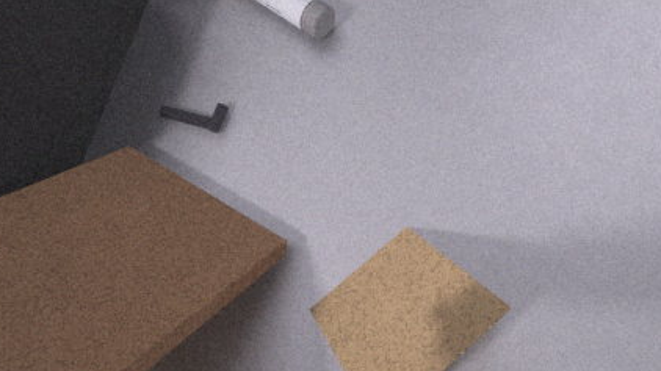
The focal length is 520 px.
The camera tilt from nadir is 23°.
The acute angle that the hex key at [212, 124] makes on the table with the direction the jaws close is 18°.
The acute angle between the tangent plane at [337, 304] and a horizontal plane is 43°.
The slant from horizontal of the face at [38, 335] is 41°.
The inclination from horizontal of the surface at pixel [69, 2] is 90°.
